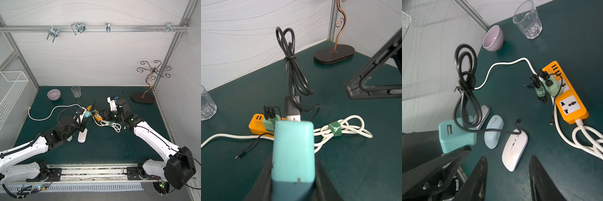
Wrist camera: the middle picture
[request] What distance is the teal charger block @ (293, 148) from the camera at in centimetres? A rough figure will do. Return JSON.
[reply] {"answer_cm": 7}
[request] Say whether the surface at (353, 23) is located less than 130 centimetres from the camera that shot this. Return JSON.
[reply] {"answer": true}
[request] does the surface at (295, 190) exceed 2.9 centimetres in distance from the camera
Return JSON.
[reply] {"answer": true}
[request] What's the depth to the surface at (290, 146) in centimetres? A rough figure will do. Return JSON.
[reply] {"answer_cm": 7}
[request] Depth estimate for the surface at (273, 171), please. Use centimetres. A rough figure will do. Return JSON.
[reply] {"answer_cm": 7}
